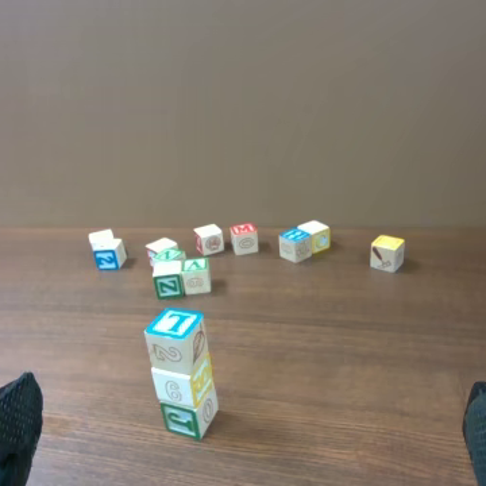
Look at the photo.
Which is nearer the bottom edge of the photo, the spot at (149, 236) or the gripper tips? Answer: the gripper tips
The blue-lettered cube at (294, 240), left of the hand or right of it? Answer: right
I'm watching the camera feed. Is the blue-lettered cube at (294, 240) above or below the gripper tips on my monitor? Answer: above
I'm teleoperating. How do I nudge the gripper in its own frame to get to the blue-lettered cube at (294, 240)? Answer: right: 4.8 cm / down: 14.9 cm / forward: 41.5 cm
